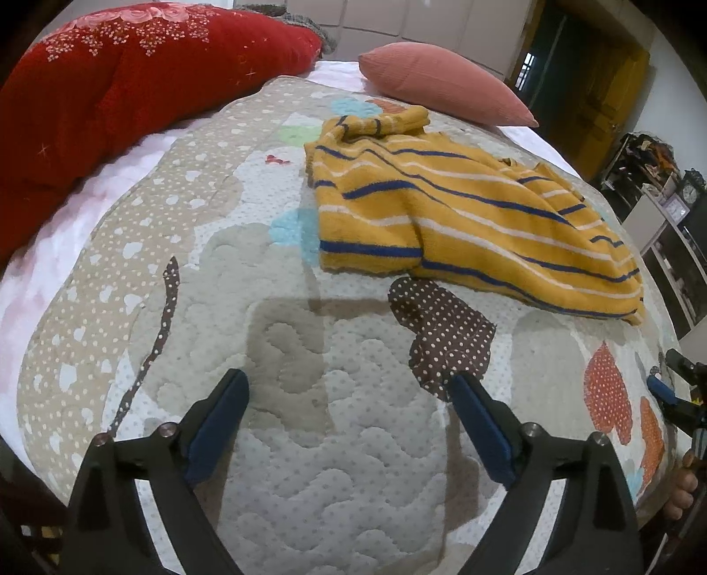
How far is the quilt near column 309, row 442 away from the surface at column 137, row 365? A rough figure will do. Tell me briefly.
Just about 9 cm.

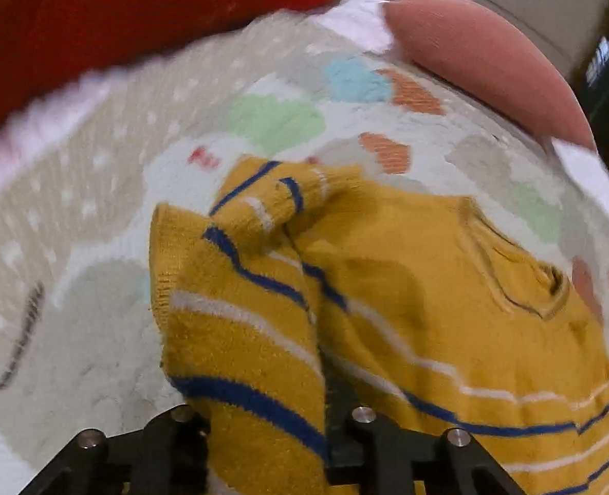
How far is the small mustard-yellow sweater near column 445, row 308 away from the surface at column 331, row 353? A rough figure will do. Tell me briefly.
Just about 7 cm.

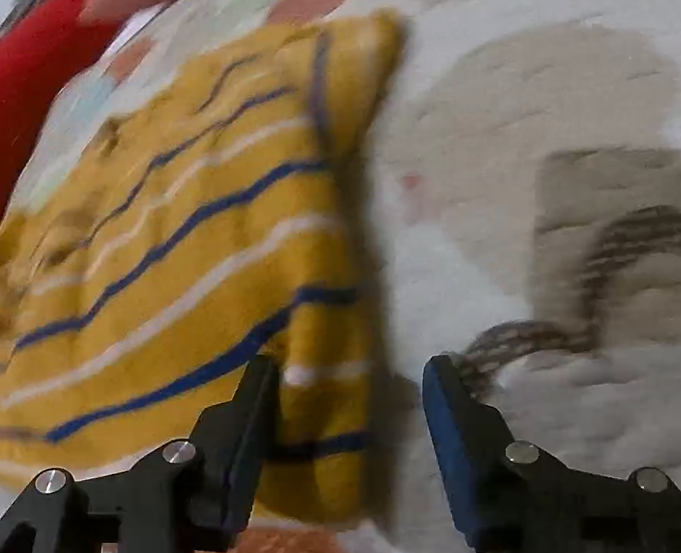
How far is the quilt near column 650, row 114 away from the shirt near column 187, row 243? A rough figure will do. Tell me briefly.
Just about 15 cm.

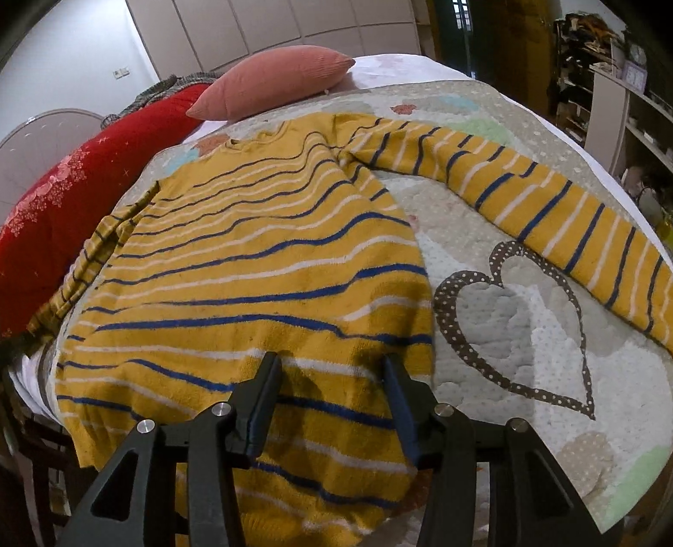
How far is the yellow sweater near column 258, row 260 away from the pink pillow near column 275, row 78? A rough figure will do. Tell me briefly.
Just about 53 cm.

